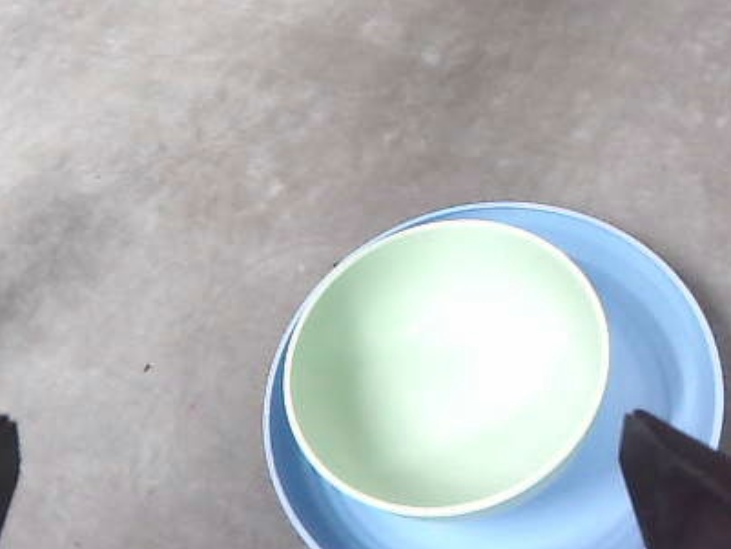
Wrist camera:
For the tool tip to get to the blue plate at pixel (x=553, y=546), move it 9.3 centimeters to the right, 16.1 centimeters down and 15.9 centimeters forward.
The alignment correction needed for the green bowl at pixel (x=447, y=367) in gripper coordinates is 6.0 centimeters to the right and 12.2 centimeters down.
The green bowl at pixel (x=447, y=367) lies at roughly 38.5 centimeters from the camera.
